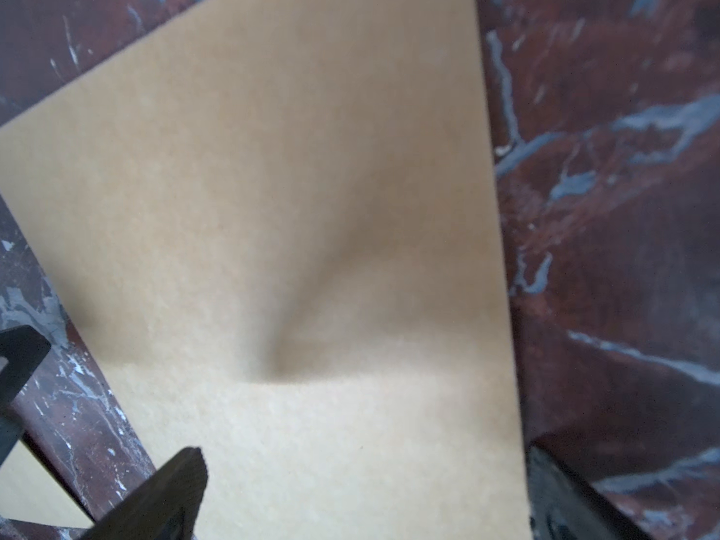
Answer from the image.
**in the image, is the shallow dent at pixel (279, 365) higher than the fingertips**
Yes.

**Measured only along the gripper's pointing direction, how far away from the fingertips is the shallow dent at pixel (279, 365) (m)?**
About 0.025 m, forward only.

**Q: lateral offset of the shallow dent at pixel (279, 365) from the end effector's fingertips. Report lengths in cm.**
Best guess: 2.9 cm left.

